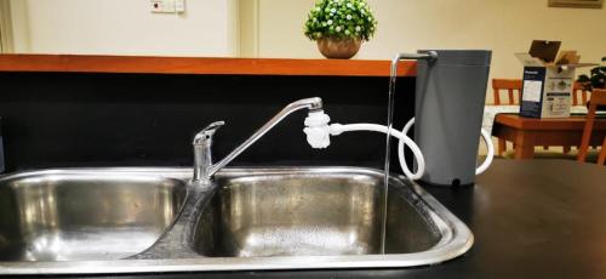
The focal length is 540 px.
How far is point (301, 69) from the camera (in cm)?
106.7
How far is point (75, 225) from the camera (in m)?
1.067
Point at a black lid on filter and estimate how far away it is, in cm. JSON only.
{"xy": [461, 57], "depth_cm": 94.9}
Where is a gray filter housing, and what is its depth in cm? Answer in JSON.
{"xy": [451, 113], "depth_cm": 96.8}
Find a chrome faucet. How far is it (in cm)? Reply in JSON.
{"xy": [210, 130], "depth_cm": 102.7}
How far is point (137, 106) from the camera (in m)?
1.111
